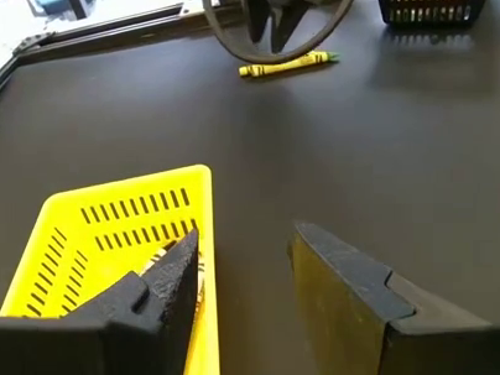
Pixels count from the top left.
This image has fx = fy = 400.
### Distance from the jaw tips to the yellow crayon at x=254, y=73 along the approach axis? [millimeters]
345 mm.

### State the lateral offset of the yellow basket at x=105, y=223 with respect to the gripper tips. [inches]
3 in to the left.

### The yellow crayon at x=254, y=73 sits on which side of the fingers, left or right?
Right.

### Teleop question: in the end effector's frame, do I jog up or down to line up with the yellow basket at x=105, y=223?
Down.

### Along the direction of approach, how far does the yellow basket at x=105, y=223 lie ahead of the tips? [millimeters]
148 mm.

